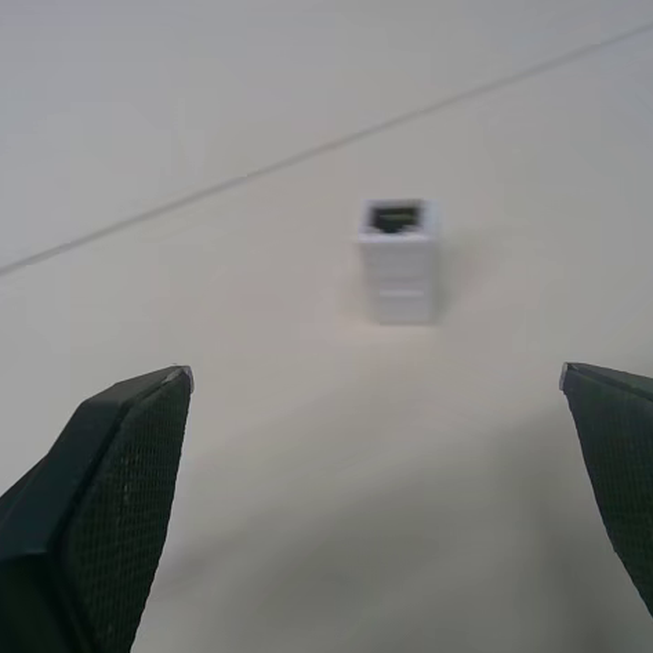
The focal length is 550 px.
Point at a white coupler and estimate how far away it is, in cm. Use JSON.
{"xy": [401, 257], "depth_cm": 14.6}
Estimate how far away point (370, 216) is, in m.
0.150
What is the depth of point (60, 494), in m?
0.060
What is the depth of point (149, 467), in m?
0.078
